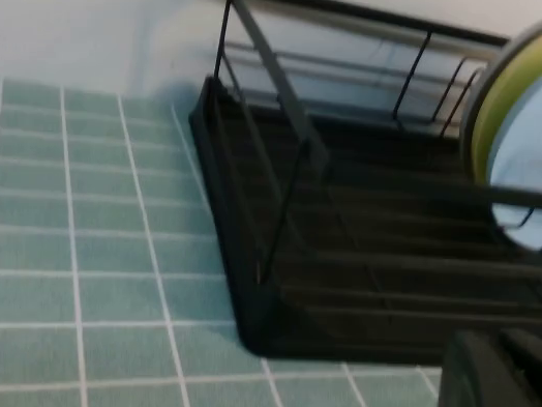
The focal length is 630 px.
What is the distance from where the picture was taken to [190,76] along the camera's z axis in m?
0.620

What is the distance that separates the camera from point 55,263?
1.270 ft

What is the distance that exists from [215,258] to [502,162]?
0.715ft

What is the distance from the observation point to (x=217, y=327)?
0.380 m

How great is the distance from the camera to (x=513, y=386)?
9.2cm

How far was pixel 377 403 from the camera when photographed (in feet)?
1.192

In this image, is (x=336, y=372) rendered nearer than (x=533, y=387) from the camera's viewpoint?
No

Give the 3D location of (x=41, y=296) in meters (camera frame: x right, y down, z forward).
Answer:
(-0.132, 0.054, 0.360)

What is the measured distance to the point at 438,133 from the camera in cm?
70.0

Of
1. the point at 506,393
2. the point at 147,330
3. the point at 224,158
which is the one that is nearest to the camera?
the point at 506,393

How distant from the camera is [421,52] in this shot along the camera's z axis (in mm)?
635

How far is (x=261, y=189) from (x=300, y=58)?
18.0 centimetres

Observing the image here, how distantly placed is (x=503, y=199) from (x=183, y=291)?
0.649 feet

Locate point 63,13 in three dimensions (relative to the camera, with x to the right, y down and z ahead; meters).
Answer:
(-0.183, -0.167, 0.558)

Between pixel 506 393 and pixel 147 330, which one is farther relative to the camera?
pixel 147 330

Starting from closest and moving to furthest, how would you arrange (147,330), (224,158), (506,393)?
(506,393) < (147,330) < (224,158)

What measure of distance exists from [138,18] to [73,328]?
33.1 centimetres

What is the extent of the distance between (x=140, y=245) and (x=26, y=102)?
21.3 centimetres

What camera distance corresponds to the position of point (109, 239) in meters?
0.423

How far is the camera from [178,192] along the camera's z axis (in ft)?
1.640

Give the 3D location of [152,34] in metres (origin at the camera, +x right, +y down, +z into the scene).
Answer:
(-0.110, -0.157, 0.588)

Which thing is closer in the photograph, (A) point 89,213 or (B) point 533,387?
(B) point 533,387

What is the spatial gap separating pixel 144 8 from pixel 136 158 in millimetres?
146
